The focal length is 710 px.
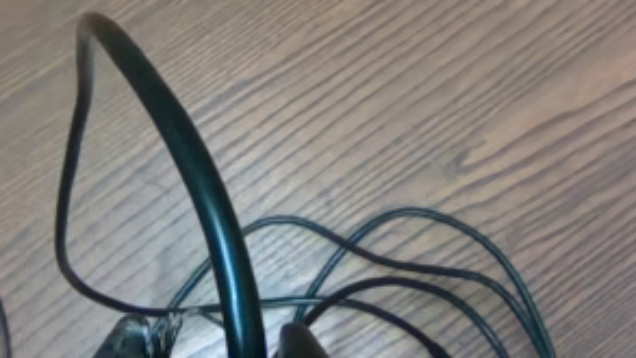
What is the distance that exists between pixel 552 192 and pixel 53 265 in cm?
30.6

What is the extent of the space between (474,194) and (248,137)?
0.462ft

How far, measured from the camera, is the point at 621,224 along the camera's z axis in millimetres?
429

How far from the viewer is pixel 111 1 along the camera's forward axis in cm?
47.7

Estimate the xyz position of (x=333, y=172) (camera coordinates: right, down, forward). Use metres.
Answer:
(0.008, -0.005, 0.442)

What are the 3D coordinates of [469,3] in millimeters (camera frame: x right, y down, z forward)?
(98, -115, 465)

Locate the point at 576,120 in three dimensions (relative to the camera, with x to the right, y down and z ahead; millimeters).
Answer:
(154, -37, 444)

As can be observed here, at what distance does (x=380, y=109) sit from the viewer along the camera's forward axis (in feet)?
1.48

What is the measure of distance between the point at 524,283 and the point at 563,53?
14.5 centimetres

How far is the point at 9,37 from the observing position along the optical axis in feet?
1.56

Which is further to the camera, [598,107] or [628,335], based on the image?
[598,107]

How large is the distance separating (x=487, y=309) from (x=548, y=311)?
3.2 cm

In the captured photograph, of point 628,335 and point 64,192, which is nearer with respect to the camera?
point 628,335

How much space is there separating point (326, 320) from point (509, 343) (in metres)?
0.10

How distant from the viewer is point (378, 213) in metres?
0.43

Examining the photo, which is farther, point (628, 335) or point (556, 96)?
point (556, 96)

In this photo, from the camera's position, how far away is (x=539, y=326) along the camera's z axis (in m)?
0.41

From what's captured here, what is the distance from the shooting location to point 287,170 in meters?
0.44

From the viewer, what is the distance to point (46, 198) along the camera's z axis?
0.45 m

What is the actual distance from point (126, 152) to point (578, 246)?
27.7 cm

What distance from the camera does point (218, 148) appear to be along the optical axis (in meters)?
0.45
